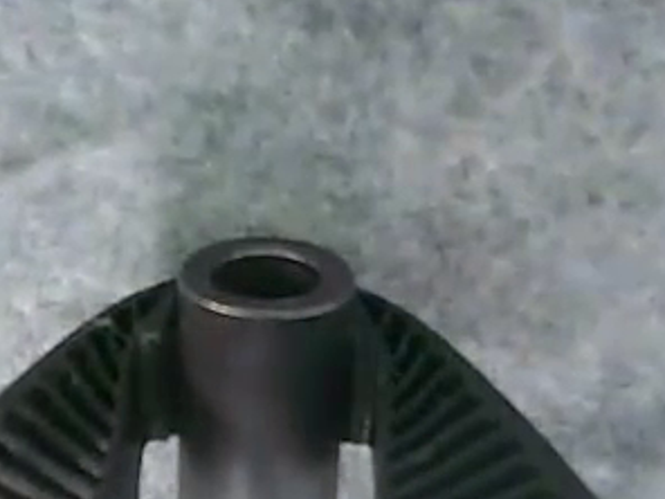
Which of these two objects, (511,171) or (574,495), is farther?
(511,171)

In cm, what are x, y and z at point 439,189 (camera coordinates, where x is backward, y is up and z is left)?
(-11.7, 0.7, -1.2)

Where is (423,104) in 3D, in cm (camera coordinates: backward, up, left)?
(-11.3, 1.6, -1.0)

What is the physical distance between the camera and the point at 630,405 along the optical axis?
0.422 ft

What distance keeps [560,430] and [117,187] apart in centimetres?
6.3

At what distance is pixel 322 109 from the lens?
0.11 m

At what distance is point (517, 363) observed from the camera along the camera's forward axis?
0.416 feet

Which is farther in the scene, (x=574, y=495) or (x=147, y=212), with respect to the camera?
(x=147, y=212)

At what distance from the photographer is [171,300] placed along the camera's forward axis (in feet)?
0.38

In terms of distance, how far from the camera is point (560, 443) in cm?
13.2

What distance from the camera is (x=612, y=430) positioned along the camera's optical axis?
0.427 feet

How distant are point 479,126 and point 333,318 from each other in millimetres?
27

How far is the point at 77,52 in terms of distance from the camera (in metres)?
0.11

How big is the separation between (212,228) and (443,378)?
1.30 inches

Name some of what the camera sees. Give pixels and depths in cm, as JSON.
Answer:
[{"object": "black sleeve", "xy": [254, 421], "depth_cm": 10.8}]

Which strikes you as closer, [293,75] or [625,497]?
[293,75]

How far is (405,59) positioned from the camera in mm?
110
